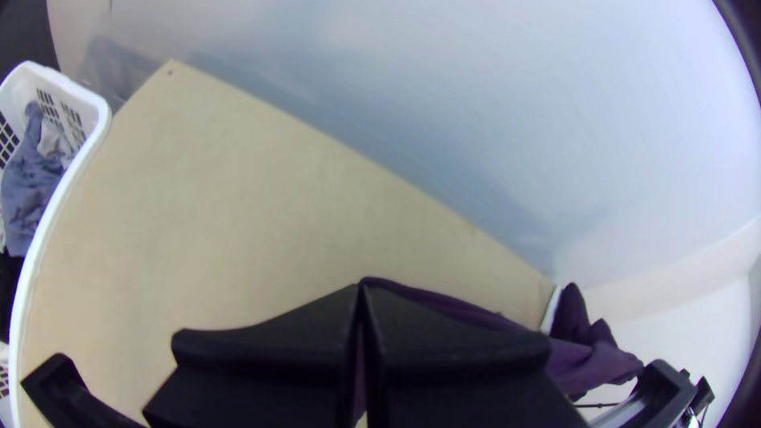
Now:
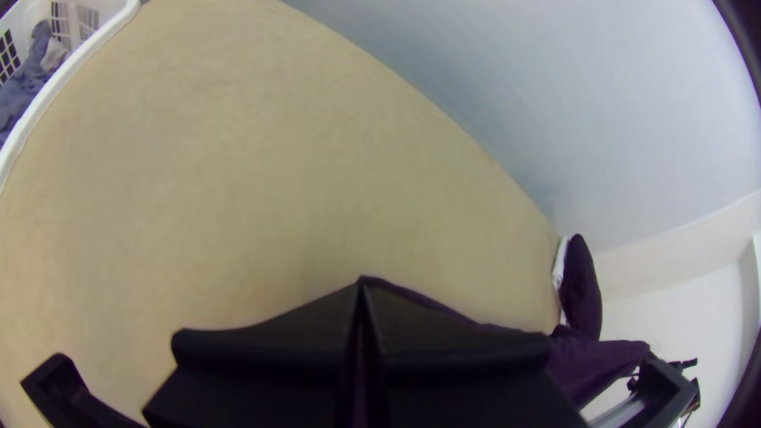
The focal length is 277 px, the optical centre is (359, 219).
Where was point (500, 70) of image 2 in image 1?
[489, 134]
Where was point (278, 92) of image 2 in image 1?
[246, 217]
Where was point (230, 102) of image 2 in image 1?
[203, 235]
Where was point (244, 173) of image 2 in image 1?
[221, 305]
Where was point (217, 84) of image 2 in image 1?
[189, 216]
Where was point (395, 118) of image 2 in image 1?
[366, 217]
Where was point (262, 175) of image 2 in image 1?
[236, 305]
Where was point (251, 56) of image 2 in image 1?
[218, 176]
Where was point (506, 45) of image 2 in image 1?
[494, 108]
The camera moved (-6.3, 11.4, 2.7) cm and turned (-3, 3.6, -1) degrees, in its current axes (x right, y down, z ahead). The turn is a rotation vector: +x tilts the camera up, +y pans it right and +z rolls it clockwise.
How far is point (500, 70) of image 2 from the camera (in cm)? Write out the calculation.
Same point in image 1: (489, 134)
Lens distortion: too large to triangulate
Depth by eye ~ 43.5 cm
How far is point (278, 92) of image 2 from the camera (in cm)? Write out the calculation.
Same point in image 1: (246, 217)
Lens distortion: too large to triangulate
Depth by eye ~ 26.3 cm
